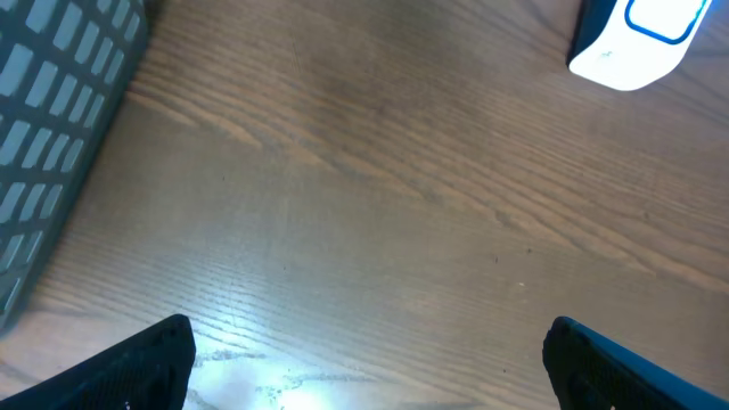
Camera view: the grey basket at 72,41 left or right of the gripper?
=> left
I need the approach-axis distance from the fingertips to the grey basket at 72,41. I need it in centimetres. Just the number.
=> 16.7
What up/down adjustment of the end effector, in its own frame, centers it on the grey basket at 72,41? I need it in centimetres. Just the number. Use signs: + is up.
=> 6.4
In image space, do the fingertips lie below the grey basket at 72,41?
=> yes
